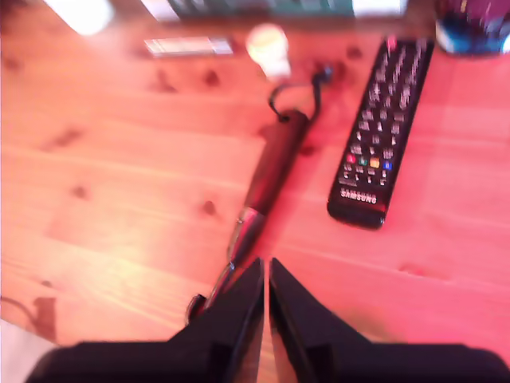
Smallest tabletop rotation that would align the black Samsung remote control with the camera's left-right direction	68°
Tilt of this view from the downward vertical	31°
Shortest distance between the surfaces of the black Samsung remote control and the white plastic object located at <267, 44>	83 mm
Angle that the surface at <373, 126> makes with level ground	2°
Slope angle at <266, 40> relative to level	3°
